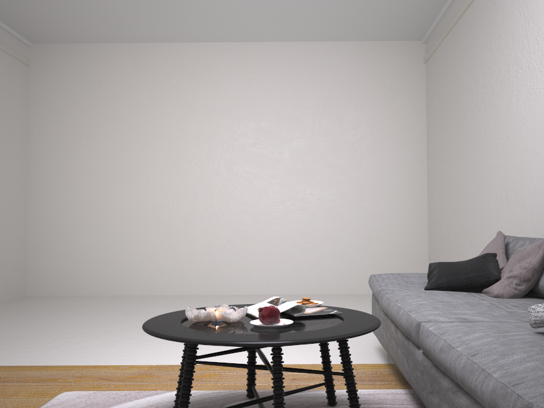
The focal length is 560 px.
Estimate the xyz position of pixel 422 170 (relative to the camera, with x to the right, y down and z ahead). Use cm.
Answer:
(191, -42, 699)

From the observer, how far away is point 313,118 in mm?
7086

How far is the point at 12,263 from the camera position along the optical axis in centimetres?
682

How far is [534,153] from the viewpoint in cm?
379

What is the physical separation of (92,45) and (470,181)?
499 centimetres

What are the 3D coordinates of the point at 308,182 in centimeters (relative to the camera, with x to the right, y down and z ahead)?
(46, -27, 705)

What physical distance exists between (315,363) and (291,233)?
3.71 m

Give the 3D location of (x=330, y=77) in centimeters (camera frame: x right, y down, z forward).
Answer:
(74, -162, 710)

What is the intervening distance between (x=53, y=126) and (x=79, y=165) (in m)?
0.60

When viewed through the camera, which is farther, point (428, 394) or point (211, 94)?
point (211, 94)

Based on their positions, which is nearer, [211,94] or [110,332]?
[110,332]

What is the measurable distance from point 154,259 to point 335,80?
127 inches

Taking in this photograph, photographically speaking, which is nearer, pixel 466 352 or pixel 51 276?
pixel 466 352

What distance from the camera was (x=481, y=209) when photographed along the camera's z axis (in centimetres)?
490

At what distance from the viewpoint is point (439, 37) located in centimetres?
624

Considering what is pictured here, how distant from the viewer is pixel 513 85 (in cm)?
417

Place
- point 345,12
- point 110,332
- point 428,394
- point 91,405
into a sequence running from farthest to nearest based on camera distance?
point 345,12 → point 110,332 → point 91,405 → point 428,394

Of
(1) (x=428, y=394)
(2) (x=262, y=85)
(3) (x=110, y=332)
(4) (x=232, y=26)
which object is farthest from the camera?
(2) (x=262, y=85)

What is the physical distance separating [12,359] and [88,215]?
12.2 feet

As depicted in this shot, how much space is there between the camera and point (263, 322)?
2.11 metres

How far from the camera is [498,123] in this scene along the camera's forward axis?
4.47 metres

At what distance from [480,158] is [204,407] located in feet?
11.5

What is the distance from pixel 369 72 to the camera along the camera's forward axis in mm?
7079
